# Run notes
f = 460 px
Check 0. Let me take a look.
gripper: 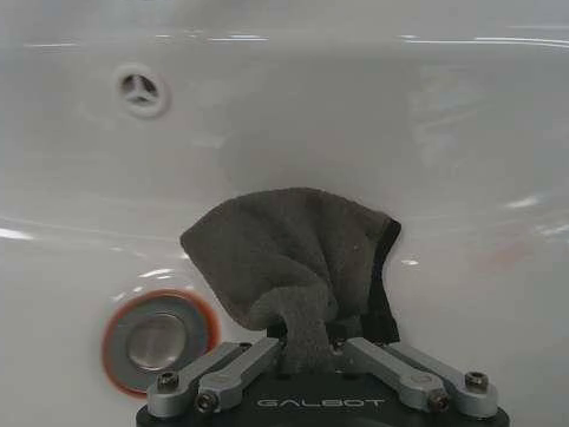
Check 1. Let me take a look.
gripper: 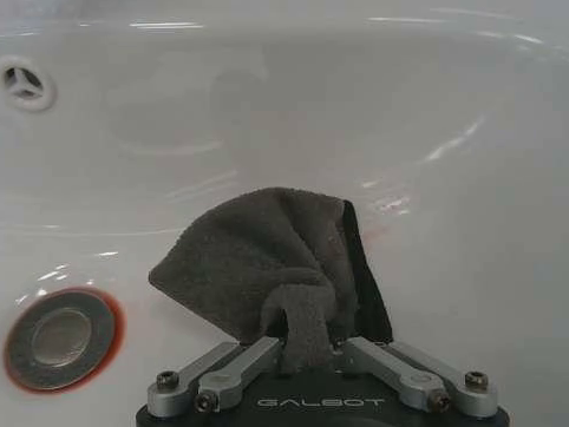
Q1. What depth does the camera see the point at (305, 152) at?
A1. 9.5 inches

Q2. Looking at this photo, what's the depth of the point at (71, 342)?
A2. 9.3 inches

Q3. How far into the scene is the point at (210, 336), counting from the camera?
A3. 9.0 inches

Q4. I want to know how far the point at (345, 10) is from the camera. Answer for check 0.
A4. 7.8 inches

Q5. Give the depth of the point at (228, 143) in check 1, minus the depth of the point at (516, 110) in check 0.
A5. 1.4 inches

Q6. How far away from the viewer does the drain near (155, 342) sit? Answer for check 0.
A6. 9.5 inches

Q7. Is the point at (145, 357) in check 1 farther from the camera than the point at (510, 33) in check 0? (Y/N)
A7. Y

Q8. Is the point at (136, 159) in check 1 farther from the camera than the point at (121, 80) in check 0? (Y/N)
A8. Y

